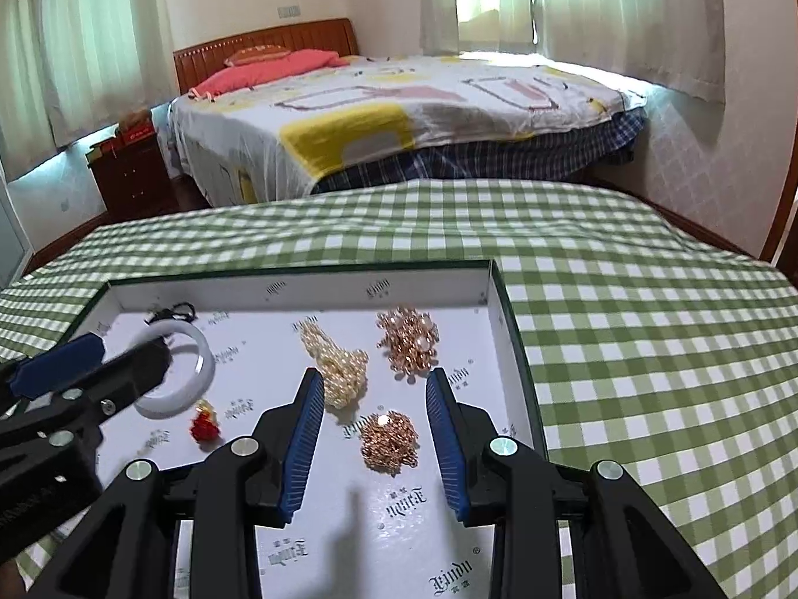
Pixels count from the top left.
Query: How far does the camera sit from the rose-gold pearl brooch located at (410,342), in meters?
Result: 0.205 m
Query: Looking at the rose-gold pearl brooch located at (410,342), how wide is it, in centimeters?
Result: 3.8 cm
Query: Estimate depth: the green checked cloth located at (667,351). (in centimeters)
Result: 18.3 cm
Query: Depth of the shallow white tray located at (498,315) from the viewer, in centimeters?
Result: 20.7 cm
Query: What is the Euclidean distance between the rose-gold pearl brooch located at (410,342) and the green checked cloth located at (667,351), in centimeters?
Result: 18.1 cm
